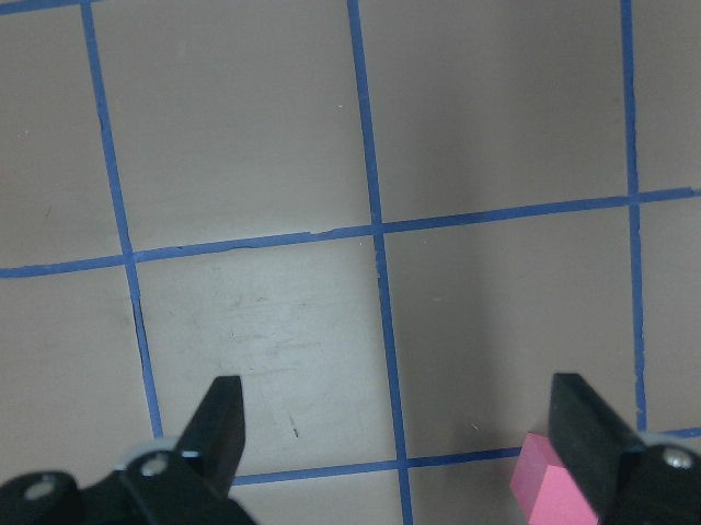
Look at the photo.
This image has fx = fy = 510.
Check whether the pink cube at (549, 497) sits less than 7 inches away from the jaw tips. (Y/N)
N.
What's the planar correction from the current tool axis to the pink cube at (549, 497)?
Right by 5.8 inches, down by 8.7 inches.
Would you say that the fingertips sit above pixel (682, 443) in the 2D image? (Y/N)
Y.
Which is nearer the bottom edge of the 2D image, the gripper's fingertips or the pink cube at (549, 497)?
The pink cube at (549, 497).
